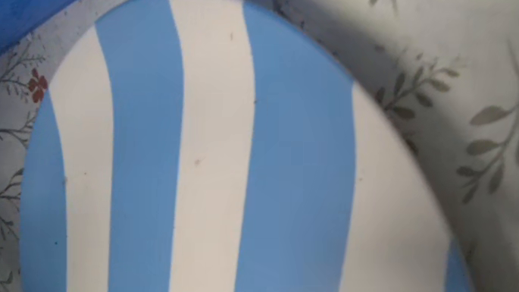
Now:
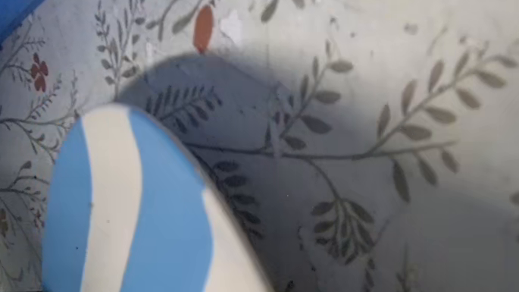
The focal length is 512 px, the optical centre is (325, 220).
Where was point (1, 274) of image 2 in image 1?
out of view
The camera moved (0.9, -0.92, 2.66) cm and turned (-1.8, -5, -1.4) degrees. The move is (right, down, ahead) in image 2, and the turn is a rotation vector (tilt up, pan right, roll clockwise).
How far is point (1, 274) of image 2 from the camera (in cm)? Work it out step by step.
Match in image 1: out of view, so can't triangulate
Estimated depth ≈ 25.6 cm
